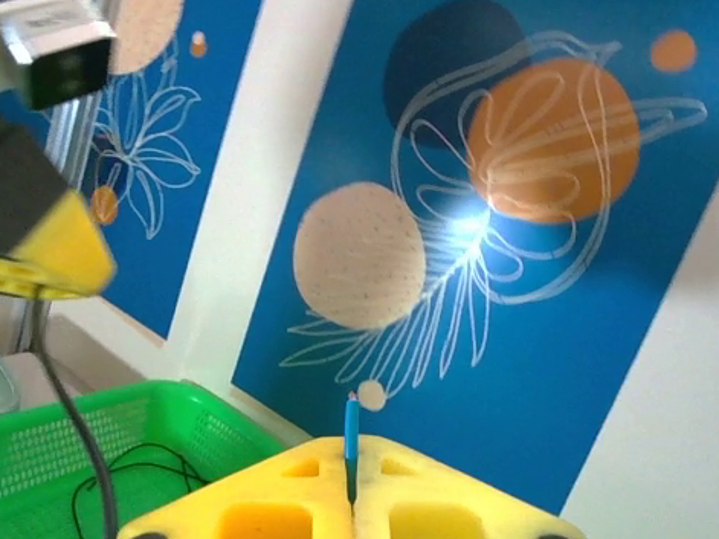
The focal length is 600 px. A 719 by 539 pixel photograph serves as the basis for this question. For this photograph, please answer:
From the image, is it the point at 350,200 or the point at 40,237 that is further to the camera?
the point at 350,200

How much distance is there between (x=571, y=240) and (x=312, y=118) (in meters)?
0.326

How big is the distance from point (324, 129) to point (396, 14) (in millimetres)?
149

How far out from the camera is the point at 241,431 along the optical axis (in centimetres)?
75.6

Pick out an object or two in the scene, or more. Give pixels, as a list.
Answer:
- thin blue cable (350,435)

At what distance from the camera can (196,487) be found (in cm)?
75.3

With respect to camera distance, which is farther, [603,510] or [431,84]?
[431,84]

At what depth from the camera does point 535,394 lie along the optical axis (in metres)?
0.602

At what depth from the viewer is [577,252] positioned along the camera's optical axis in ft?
1.884

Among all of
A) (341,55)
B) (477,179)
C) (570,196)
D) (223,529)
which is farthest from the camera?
(341,55)

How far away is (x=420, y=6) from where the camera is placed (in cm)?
63.4

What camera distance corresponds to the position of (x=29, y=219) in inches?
8.61

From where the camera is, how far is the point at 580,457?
1.918 ft

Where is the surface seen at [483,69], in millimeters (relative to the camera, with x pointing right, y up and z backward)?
(125, 203, -606)

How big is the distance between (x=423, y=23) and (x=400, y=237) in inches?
9.03

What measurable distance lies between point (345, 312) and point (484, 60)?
31.3cm

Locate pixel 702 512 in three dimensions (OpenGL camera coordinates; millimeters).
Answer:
(302, -214, -537)

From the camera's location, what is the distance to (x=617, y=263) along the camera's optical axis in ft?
1.831
